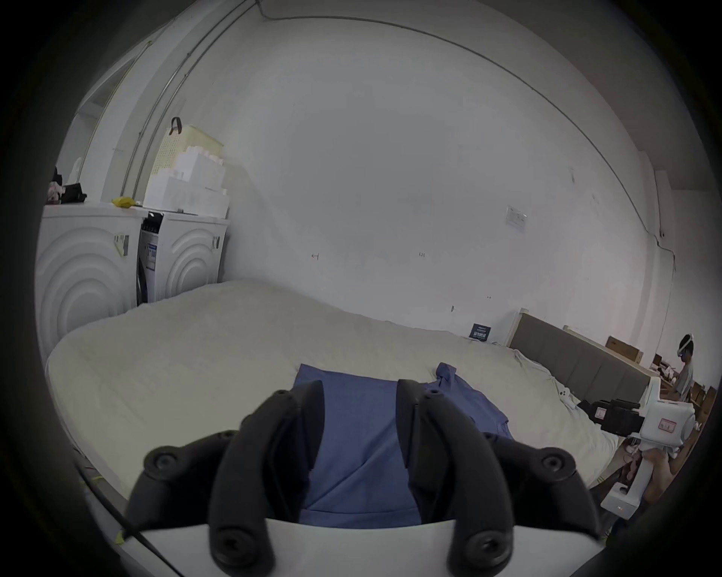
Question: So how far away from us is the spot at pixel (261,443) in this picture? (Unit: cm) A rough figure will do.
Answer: Somewhere near 5 centimetres.

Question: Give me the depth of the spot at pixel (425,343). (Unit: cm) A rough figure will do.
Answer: Looks like 106 centimetres.

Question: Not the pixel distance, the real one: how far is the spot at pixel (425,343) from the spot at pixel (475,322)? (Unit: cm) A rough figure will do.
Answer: It's about 63 centimetres.

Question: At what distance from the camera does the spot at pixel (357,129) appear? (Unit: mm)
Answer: I'd say 1159 millimetres.

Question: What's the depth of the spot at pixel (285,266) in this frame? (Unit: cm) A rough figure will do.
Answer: That's 131 centimetres.

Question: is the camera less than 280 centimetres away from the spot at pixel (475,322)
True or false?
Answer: true

